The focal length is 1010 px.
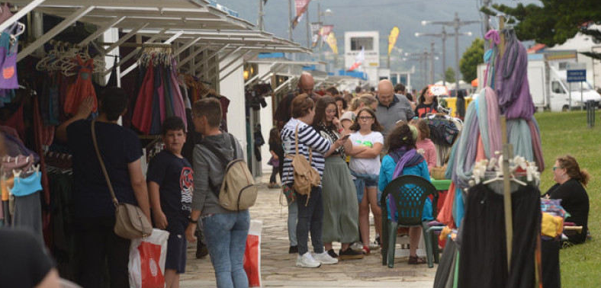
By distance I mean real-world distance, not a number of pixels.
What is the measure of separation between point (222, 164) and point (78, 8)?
2024 mm

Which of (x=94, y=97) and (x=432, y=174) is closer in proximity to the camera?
(x=94, y=97)

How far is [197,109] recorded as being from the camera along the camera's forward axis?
7.24m

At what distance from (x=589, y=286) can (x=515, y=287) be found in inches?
102

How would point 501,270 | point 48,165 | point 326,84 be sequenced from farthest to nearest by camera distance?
point 326,84, point 48,165, point 501,270

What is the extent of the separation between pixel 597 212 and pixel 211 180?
26.6 feet

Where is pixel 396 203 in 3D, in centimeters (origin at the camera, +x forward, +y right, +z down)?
(1028, 99, 60)

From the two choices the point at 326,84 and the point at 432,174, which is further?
the point at 326,84

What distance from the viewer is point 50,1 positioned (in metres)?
7.46

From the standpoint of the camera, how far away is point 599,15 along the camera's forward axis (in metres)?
31.7

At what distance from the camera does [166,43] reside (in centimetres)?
884

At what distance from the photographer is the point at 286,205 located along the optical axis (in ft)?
57.2

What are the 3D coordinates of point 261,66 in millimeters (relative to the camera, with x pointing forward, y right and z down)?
(23845, -932, -1836)

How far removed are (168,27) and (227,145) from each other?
2.63 meters

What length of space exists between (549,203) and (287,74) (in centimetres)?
2037

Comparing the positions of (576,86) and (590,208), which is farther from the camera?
(576,86)

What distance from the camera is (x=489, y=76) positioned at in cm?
654

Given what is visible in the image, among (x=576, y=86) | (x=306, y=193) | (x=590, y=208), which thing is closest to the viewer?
(x=306, y=193)

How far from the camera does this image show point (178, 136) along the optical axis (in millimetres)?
7619

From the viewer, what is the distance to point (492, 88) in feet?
21.4

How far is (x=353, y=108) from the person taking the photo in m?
13.4

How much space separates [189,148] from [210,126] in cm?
319

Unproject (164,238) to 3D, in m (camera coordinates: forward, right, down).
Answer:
(7.21, -0.98, 0.68)
